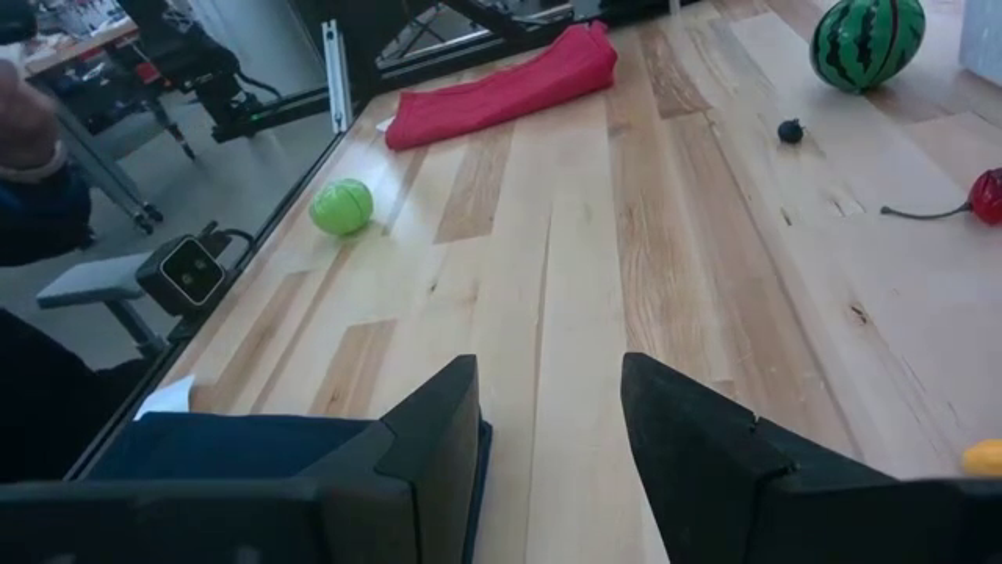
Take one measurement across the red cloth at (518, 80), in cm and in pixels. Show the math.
Actual size ~ 23.9 cm
Opposite edges: (393, 122), (613, 49)
Apparent size = sqrt((613 - 393)**2 + (122 - 49)**2) = 232 px
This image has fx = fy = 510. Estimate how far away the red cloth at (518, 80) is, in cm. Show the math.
Depth = focal length * actual size / apparent size = 510 * 23.9 / 232 = 52.5 cm
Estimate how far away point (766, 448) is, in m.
0.064
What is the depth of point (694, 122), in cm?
38.9
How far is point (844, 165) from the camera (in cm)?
29.9
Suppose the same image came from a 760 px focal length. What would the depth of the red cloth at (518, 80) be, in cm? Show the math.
Depth = focal length * actual size / apparent size = 760 * 23.9 / 232 = 78.3 cm
